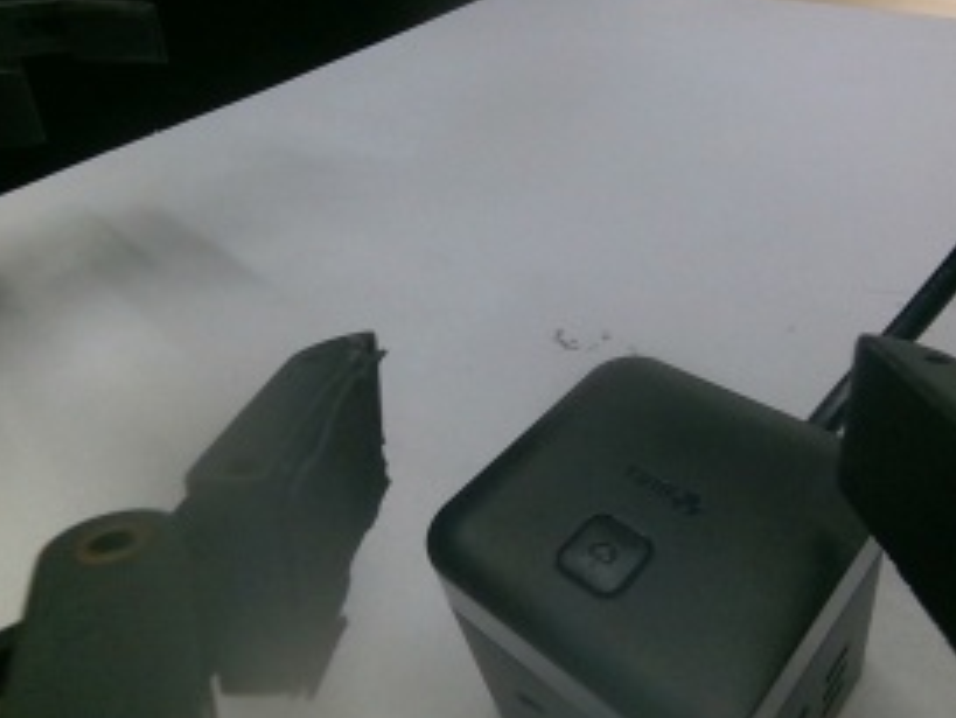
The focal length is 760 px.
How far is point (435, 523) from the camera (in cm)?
12.8
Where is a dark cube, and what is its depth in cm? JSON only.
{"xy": [663, 555], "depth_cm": 11.4}
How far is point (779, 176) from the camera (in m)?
0.303
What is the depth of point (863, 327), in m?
0.228
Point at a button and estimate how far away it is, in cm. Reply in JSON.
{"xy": [604, 548], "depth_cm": 11.7}
